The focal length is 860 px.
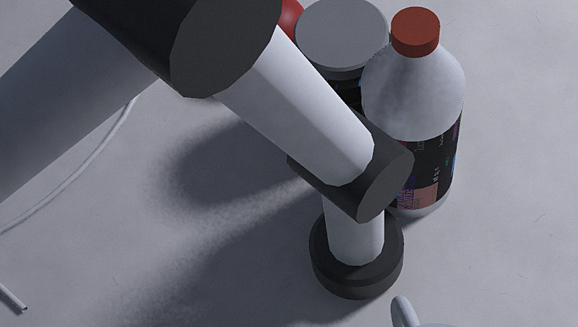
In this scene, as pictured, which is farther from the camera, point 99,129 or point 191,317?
point 99,129

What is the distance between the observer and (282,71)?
36.2 centimetres

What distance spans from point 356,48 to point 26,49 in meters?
0.344

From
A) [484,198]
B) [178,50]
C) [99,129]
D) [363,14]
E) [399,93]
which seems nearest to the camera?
[178,50]

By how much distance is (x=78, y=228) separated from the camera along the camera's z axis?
0.705 meters

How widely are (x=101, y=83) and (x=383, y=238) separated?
345 mm

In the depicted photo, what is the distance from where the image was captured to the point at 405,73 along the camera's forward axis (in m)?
0.543

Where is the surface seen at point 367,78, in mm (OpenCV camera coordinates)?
(52, -57, 574)

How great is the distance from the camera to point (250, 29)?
30.7 cm

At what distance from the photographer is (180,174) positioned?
72.1 cm

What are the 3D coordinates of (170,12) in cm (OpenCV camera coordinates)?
(-3.8, -4.9, 27.7)

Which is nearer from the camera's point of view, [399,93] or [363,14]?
[399,93]

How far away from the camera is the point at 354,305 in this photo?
65.0 cm

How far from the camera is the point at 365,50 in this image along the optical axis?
62.4cm

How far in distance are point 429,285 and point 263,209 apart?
0.146 m

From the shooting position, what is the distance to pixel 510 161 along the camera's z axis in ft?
2.287

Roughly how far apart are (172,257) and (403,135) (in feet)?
0.731

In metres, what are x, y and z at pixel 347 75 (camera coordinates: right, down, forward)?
(0.043, -0.064, 0.625)

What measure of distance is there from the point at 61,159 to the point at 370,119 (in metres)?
0.297

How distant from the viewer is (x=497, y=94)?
73.0 cm

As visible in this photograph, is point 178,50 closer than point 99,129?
Yes

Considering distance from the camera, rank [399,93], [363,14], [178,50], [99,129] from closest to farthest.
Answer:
[178,50]
[399,93]
[363,14]
[99,129]

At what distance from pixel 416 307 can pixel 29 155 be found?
0.367 m
